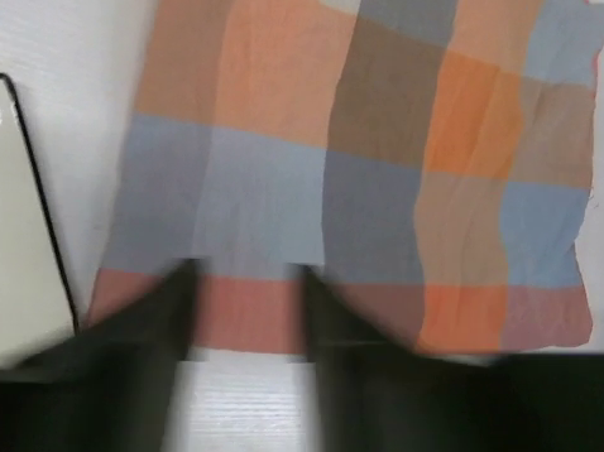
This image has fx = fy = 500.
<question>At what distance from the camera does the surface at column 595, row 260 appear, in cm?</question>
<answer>58.3 centimetres, roughly.</answer>
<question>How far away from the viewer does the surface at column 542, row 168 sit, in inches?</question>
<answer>Around 19.8 inches.</answer>
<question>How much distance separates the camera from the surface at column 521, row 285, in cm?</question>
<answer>About 50.5 centimetres.</answer>
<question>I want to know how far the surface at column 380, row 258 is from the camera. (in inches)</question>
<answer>I'd estimate 16.5 inches.</answer>
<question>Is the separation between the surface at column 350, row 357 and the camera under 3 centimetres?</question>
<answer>no</answer>
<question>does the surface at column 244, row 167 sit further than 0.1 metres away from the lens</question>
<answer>yes</answer>
